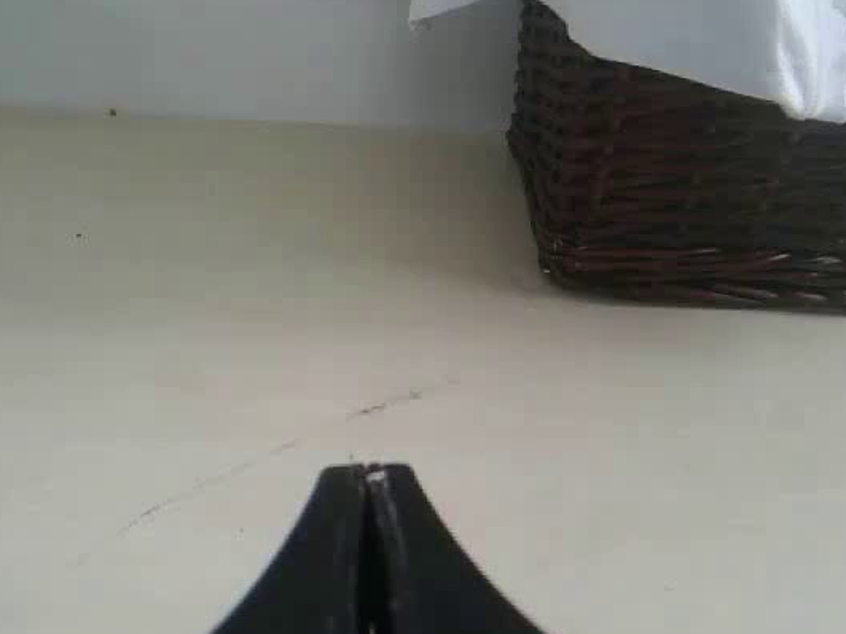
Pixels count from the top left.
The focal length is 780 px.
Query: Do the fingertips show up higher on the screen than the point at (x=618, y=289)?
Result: No
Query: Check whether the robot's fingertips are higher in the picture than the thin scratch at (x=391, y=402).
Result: No
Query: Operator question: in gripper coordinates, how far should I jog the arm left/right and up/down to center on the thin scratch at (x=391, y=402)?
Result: Right by 1.6 cm; down by 10.7 cm
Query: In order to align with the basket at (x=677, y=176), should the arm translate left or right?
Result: Right
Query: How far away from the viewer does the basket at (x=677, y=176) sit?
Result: Approximately 42.2 cm
